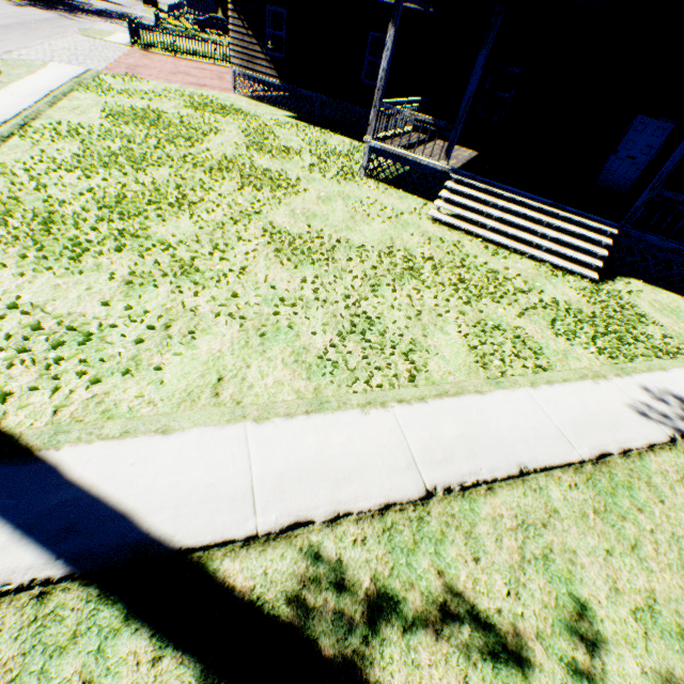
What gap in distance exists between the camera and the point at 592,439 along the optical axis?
4.57 meters

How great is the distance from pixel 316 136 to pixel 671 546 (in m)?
15.6

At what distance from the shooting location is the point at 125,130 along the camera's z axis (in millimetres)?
10242

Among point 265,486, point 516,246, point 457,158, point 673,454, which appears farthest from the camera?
point 457,158

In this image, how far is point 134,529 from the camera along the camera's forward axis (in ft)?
9.44

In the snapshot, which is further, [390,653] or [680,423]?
[680,423]

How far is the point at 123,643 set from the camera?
2371mm

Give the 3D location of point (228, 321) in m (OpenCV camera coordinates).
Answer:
(-1.69, -0.31, 5.09)

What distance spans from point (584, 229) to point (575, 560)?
8.70 m

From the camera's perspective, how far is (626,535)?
3.65 meters

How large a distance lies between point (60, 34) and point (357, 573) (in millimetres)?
31872

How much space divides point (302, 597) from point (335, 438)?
4.90 feet

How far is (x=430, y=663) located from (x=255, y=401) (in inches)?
113

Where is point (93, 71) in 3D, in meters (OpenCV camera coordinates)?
(-10.84, -11.81, 14.91)

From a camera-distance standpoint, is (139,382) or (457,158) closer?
(139,382)

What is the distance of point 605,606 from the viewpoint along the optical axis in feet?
10.2

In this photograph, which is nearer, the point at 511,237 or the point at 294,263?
the point at 294,263

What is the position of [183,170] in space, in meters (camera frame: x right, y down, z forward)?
(-4.16, -4.49, 8.96)

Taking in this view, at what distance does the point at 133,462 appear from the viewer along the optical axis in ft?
10.7

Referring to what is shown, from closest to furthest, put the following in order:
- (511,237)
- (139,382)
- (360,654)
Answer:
(360,654) → (139,382) → (511,237)

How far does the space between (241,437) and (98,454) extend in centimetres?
130

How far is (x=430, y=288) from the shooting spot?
6.79 m

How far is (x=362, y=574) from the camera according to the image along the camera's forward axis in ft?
9.64
